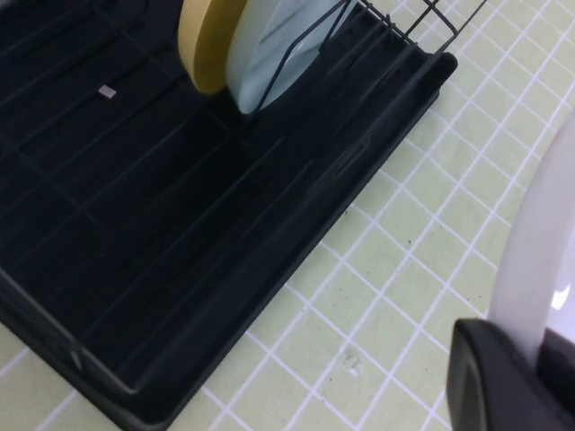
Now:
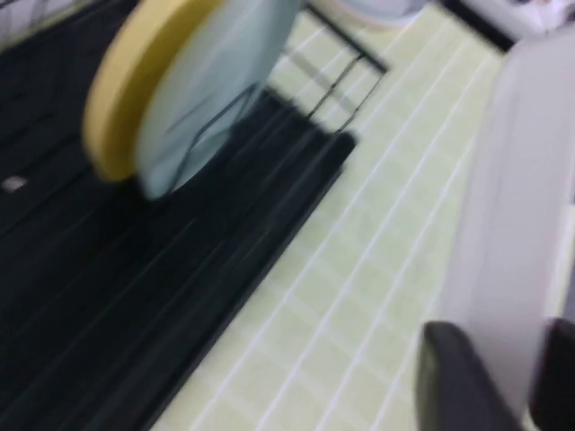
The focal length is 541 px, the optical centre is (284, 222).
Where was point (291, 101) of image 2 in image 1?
[387, 17]
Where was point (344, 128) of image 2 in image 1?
[444, 50]
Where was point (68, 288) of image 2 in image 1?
[161, 198]
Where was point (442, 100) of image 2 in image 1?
[550, 25]
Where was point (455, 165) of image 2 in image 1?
[561, 96]
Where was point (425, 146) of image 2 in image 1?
[529, 74]
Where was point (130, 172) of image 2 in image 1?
[224, 84]
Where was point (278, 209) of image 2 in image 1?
[368, 132]
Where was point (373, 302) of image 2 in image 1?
[464, 235]
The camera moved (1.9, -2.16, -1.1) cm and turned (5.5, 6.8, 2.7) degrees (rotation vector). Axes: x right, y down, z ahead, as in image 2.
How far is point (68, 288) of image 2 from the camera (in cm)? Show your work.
Same point in image 1: (161, 198)
Lens distortion: small
Without the rotation = (161, 198) rotated by (-5.5, -6.8, -2.7) degrees = (91, 258)
Shift in y = 258 - 288 = -30 px
Pixels from centre = 258 - 222 = 36 px
Depth = (focal length * move down - pixels from centre * move ahead) / shift = (541 * (-2.16) - 36 * (-1.1)) / (-30) = (-1168.56 - (-39.6)) / (-30) = -1128.96 / (-30) = 37.6 cm
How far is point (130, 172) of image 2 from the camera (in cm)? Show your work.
Same point in image 1: (224, 84)
Lens distortion: small
Without the rotation = (224, 84) rotated by (-5.5, -6.8, -2.7) degrees = (154, 140)
Shift in y = 140 - 172 = -32 px
Pixels from centre = 140 - 222 = -82 px
Depth = (focal length * move down - pixels from centre * move ahead) / shift = (541 * (-2.16) - (-82) * (-1.1)) / (-32) = (-1168.56 - 90.2) / (-32) = -1258.76 / (-32) = 39.3 cm
